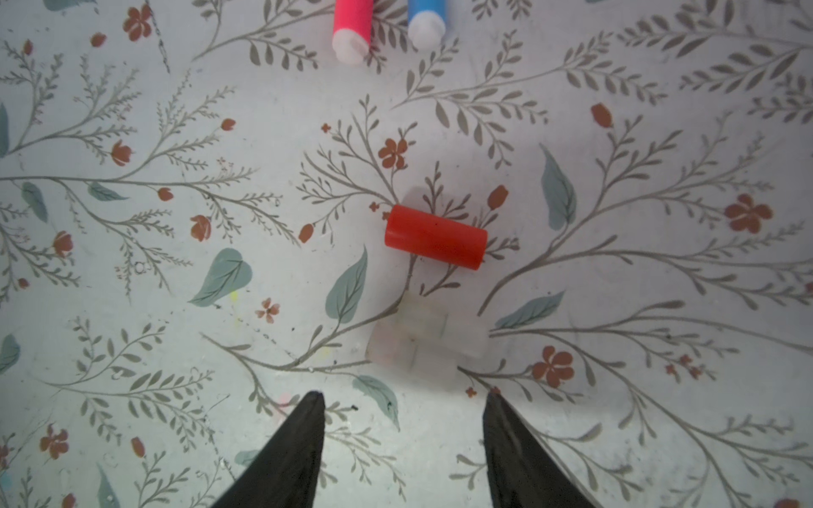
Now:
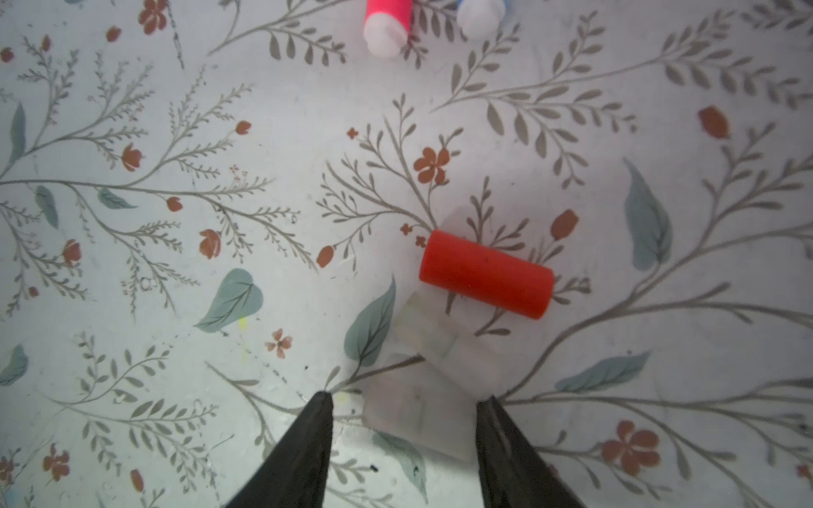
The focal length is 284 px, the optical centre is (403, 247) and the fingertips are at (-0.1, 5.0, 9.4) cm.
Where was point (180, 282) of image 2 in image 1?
[174, 264]
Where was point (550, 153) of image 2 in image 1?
[485, 141]
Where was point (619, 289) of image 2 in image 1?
[540, 245]
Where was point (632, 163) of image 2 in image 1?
[546, 147]
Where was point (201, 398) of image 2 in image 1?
[198, 365]
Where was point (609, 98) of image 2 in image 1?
[527, 97]
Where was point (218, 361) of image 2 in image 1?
[212, 331]
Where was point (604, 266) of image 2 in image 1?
[529, 228]
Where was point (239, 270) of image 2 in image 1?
[229, 249]
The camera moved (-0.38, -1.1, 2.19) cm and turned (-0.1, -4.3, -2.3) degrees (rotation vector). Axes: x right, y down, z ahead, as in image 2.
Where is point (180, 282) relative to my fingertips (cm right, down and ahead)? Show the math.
In image 1: (174, 264)
Lens distortion: small
Corrected for the turn = (174, 264) rotated by (0.1, 4.3, 2.3) degrees = (207, 254)
Disparity in y = 254 − 282 = -28 px
Pixels from centre = 254 − 247 = 7 px
Depth = (focal length × move down − pixels from centre × move ahead) ÷ disparity = (284 × (-1.1) − 7 × 2.19) ÷ (-28) = (-312.4 − 15.33) ÷ (-28) = -327.73 ÷ (-28) = 11.7 cm
Right of the camera = (x − centre x) × depth ÷ focal length = (180 − 403) × 11.7 ÷ 284 = -9.2 cm
Down from the camera = (y − centre y) × depth ÷ focal length = (282 − 247) × 11.7 ÷ 284 = 1.4 cm
From the fingertips = (right, down, depth) − fingertips = (-9.2, 1.4, 11.7) − (-0.1, 5.0, 9.4) = (-9.1, -3.6, 2.3) cm
If I closed now, would that point be between the fingertips? no
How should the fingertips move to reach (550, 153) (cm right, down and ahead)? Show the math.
In image 1: (485, 141)
Lens distortion: small
Corrected for the turn = (485, 141) rotated by (0.1, 4.3, 2.3) degrees = (513, 142)
Disparity in x = 513 − 550 = -37 px
Pixels from centre = 513 − 403 = 110 px
Depth = (focal length × move right − pixels from centre × move ahead) ÷ disparity = (284 × (-0.38) − 110 × 2.19) ÷ (-37) = (-107.92 − 240.9) ÷ (-37) = -348.82 ÷ (-37) = 9.4 cm
Right of the camera ≈ 4.9 cm
Down from the camera ≈ -2.9 cm
From the fingertips = (right, down, depth) − fingertips = (4.9, -2.9, 9.4) − (-0.1, 5.0, 9.4) = (5.0, -7.9, 0.0) cm
If I closed now, would that point be between the fingertips? no
